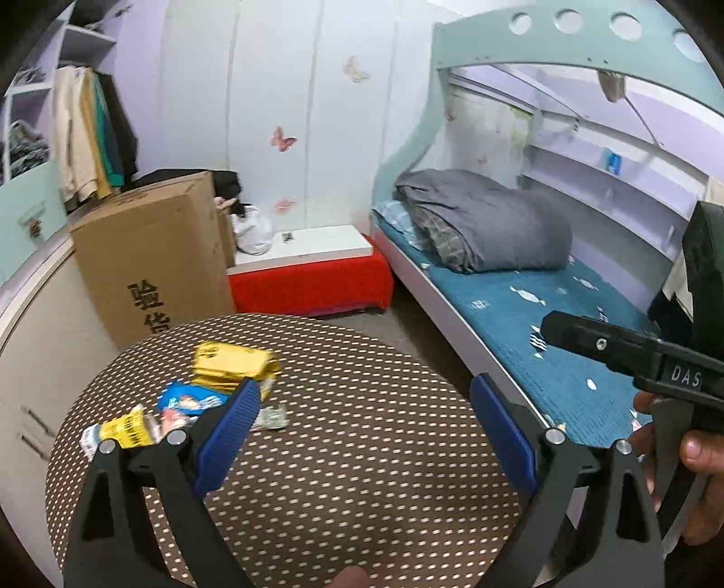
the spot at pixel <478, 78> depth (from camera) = 1.125 m
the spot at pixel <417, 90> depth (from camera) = 1.168 m
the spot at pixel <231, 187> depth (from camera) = 1.057 m
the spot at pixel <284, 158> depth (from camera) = 1.211 m
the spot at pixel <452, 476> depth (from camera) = 0.224 m
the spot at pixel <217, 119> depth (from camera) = 0.961 m
